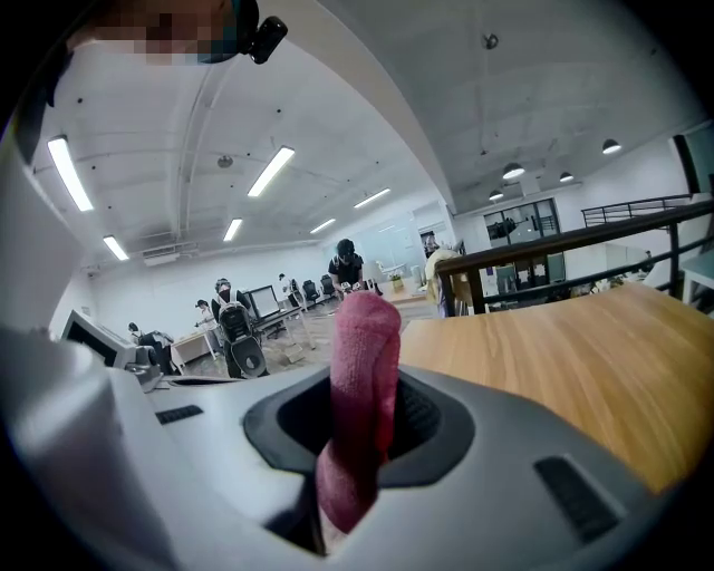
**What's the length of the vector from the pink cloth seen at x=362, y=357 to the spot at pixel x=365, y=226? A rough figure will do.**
598 centimeters

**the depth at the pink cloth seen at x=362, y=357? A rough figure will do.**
8 centimeters

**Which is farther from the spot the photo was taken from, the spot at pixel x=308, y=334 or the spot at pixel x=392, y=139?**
the spot at pixel x=392, y=139

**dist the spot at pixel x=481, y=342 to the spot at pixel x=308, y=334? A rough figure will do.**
264 centimeters

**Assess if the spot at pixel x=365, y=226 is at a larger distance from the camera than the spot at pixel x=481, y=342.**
yep

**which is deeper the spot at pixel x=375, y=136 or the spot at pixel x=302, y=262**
the spot at pixel x=302, y=262

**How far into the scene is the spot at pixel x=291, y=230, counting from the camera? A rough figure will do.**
578 centimeters

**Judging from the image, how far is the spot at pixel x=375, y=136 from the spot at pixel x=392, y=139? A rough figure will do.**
44 centimeters

